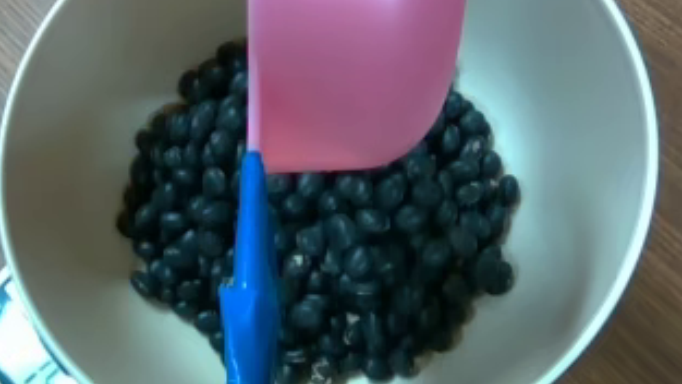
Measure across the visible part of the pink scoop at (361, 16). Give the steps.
Physical size: about 3.6 cm
Edge pixels: (249, 16), (463, 16)
Apparent size = 463 - 249 = 214 px
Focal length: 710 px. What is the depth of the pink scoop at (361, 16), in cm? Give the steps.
Depth = focal length * physical size / apparent size = 710 * 3.6 / 214 = 11.9 cm
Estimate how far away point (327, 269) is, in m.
0.214
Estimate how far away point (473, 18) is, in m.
0.219
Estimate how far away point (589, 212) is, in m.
0.187
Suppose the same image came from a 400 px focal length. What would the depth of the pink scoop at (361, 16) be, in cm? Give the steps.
Depth = focal length * physical size / apparent size = 400 * 3.6 / 214 = 6.7 cm
